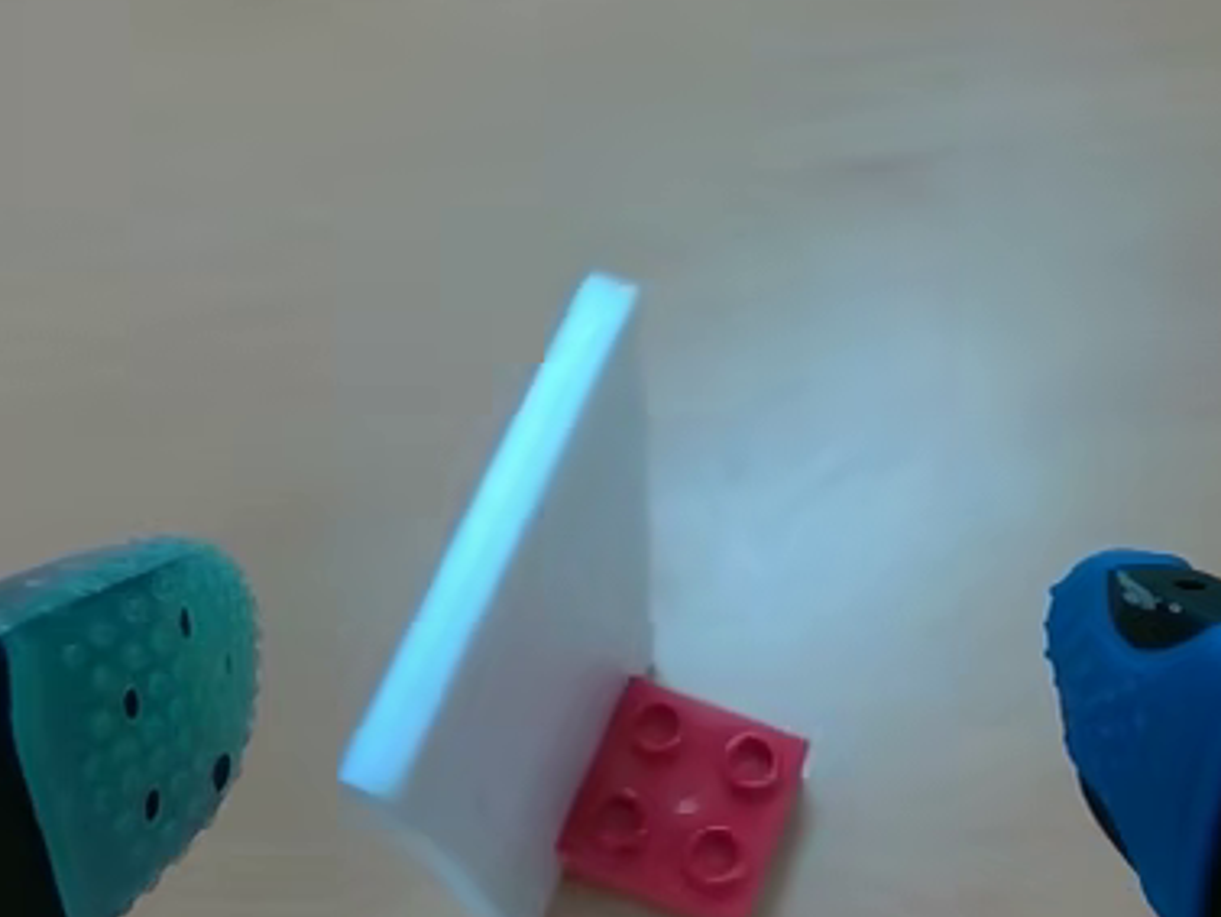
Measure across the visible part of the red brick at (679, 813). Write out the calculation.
Actual size: about 3.4 cm
Opposite edges: (645, 903), (721, 706)
Size in the image = sqrt((721 - 645)^2 + (903 - 706)^2) = 211 px
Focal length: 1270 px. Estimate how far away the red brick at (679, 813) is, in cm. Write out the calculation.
Depth = focal length * actual size / size in the image = 1270 * 3.4 / 211 = 20.5 cm
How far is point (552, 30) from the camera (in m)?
0.295
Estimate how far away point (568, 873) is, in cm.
21.3
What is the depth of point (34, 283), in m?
0.264
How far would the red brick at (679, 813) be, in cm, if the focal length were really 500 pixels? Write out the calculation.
Depth = focal length * actual size / size in the image = 500 * 3.4 / 211 = 8.1 cm
